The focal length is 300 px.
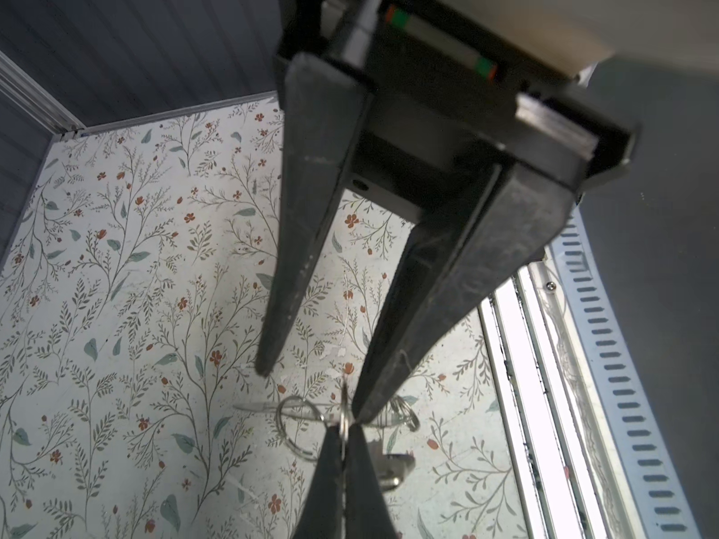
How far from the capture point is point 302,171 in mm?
74

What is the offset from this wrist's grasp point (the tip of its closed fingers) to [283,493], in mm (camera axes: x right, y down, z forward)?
(-72, 162, 210)

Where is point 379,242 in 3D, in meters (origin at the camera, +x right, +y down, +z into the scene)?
(0.024, -0.033, 0.395)

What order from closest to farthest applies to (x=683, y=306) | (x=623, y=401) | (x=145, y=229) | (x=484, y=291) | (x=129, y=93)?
(x=484, y=291), (x=623, y=401), (x=683, y=306), (x=145, y=229), (x=129, y=93)

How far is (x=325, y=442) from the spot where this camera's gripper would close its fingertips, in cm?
1.2

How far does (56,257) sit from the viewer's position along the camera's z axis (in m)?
0.450

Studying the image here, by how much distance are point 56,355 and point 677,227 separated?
782 millimetres

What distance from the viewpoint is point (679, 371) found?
30.9 cm

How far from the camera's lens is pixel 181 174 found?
1.574ft

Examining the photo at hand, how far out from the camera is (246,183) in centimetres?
45.6

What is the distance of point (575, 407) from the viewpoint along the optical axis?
0.306 metres

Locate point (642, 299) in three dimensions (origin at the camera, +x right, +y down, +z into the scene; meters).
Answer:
(0.296, 0.029, 0.336)

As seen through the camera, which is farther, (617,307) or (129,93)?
(129,93)

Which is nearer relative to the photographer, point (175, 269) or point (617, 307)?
point (617, 307)

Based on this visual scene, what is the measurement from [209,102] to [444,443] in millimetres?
682

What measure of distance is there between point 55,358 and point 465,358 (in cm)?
53.1

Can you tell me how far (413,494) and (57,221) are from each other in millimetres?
648

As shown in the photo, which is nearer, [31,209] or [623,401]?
[623,401]

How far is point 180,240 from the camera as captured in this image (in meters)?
0.434

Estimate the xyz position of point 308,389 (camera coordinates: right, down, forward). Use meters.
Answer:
(-0.058, 0.126, 0.339)

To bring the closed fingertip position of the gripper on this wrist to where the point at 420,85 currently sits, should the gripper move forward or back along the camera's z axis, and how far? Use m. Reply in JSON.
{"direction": "back", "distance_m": 0.022}

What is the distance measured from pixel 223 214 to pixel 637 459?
534 mm

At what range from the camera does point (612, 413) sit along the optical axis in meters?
0.302

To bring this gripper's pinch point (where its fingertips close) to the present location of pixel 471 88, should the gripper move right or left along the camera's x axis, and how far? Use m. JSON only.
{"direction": "right", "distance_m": 0.033}

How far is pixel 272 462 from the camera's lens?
0.316m

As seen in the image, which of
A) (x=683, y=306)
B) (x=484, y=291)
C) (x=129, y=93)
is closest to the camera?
(x=484, y=291)

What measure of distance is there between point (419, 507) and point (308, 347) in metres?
0.182
